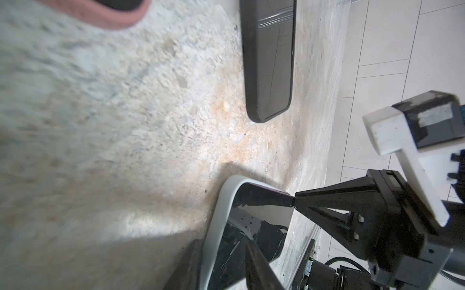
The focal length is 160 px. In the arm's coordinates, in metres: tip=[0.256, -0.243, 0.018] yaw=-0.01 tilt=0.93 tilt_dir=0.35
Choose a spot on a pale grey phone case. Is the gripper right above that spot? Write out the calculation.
Pale grey phone case: at (221, 220)
Spot straight below the gripper: (217, 245)
Offset right in the picture ~ 0.005 m
Offset up in the picture ~ 0.012 m
Picture right, in the arm's axes = (cos(yaw), sin(yaw)) = (cos(-0.01), sin(-0.01)) = (1.000, -0.010)
Picture up, in the arm's axes = (-sin(yaw), cos(yaw)) = (0.010, 1.000)
Move = offset right * picture right + offset up * picture up = 0.005 * (1.000, -0.010) + 0.012 * (0.010, 1.000) = (0.005, 0.012) m
Target = tip + move = (0.256, -0.243) + (0.005, 0.012) = (0.261, -0.231) m
Distance to move = sqrt(0.005**2 + 0.012**2) = 0.013 m
Lined up (within 0.02 m)? 0.013 < 0.02, so yes
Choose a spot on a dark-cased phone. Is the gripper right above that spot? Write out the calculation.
Dark-cased phone: at (269, 63)
Spot straight below the gripper: (217, 245)
Offset right in the picture ~ 0.057 m
Offset up in the picture ~ 0.108 m
Picture right, in the arm's axes = (cos(yaw), sin(yaw)) = (cos(-0.01), sin(-0.01)) = (1.000, -0.010)
Picture up, in the arm's axes = (-sin(yaw), cos(yaw)) = (0.010, 1.000)
Move = offset right * picture right + offset up * picture up = 0.057 * (1.000, -0.010) + 0.108 * (0.010, 1.000) = (0.058, 0.107) m
Target = tip + move = (0.256, -0.243) + (0.058, 0.107) = (0.314, -0.136) m
Distance to move = sqrt(0.058**2 + 0.107**2) = 0.122 m
Lined up (within 0.02 m)? 0.122 >= 0.02, so no
